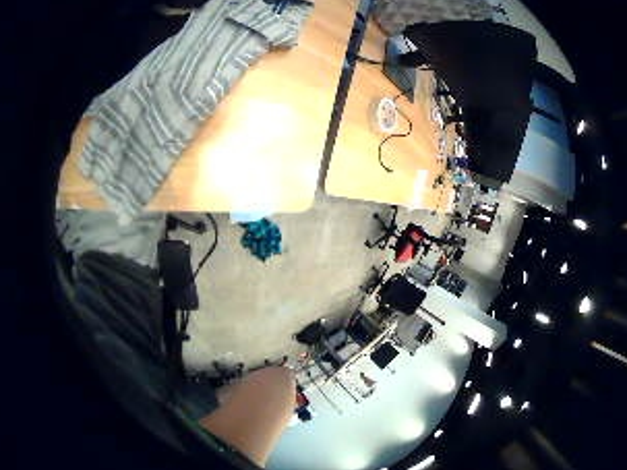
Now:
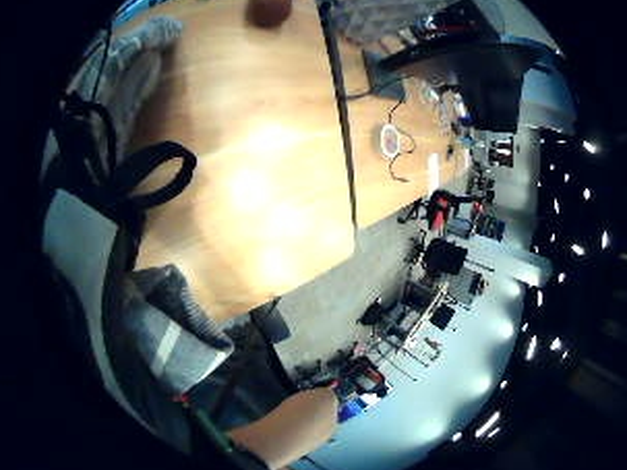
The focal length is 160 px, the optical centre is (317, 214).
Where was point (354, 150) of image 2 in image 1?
[349, 101]
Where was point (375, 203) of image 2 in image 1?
[352, 176]
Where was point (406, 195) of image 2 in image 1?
[387, 191]
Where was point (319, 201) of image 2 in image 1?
[294, 109]
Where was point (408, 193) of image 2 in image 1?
[389, 190]
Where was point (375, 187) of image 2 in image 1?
[358, 156]
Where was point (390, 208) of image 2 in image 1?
[365, 193]
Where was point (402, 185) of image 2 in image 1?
[386, 175]
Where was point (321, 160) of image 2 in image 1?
[314, 73]
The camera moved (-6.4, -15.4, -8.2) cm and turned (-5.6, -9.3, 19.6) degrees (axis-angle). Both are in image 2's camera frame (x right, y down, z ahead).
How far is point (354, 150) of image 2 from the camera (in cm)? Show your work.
Same point in image 1: (349, 101)
Lens distortion: too large to triangulate
Depth by eye ≈ 36.7 cm
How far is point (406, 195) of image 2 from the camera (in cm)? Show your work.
Same point in image 1: (387, 191)
Lens distortion: too large to triangulate
Depth by eye ≈ 53.8 cm
